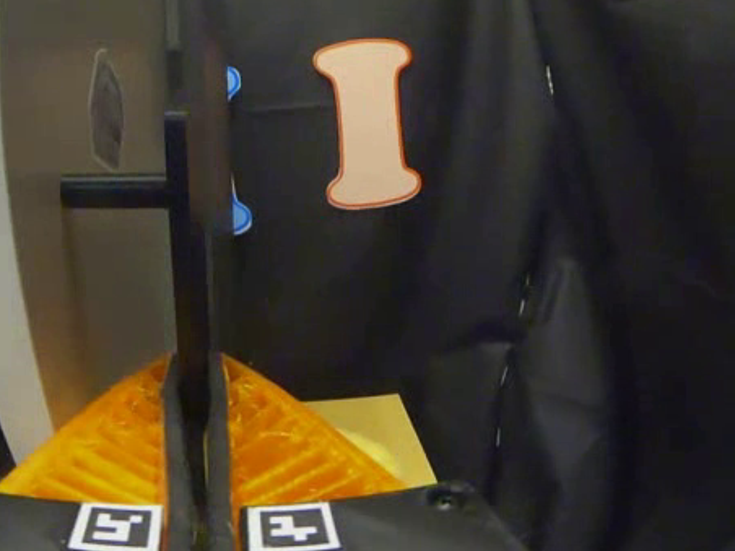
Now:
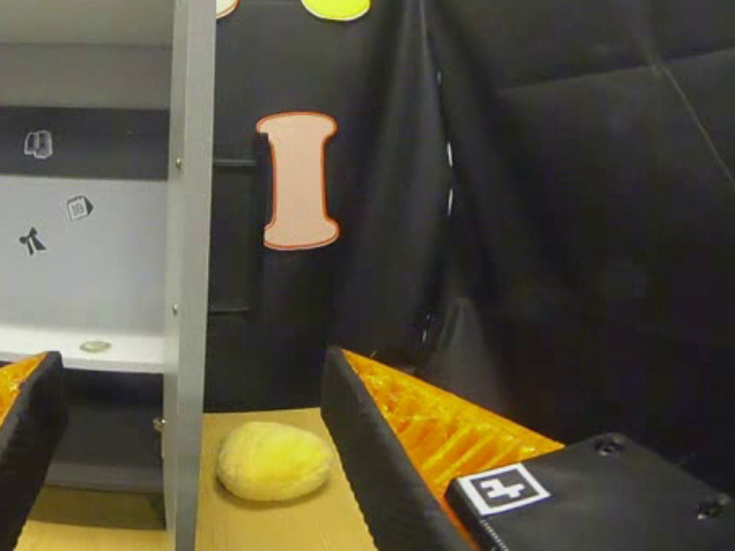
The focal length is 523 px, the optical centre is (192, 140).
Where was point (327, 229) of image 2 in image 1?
[406, 182]
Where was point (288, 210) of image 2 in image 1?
[358, 160]
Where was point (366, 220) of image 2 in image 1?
[453, 168]
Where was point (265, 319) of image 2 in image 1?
[338, 289]
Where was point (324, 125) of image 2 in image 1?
[396, 55]
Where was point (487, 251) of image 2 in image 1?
[595, 207]
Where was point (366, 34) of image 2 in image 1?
out of view
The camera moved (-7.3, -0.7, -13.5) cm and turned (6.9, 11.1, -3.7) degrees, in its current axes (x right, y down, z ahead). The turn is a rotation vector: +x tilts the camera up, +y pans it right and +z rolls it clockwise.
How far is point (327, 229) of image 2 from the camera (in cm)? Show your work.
Match in image 1: (406, 182)
Lens distortion: too large to triangulate
Depth by eye ≈ 87.8 cm
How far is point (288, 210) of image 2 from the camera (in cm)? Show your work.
Match in image 1: (358, 160)
Lens distortion: too large to triangulate
Depth by eye ≈ 87.2 cm
